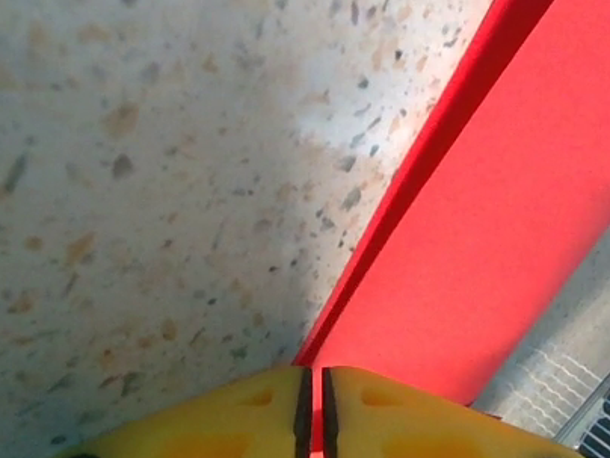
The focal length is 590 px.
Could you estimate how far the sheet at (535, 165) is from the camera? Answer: 4.7 inches
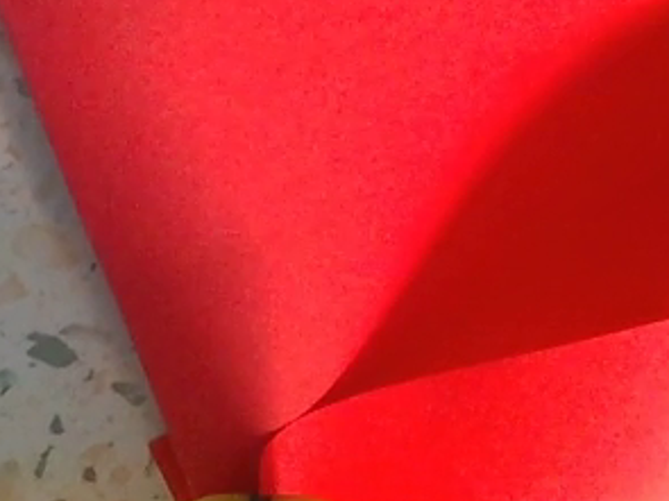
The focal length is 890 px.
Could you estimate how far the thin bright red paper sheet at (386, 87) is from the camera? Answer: 3.3 inches
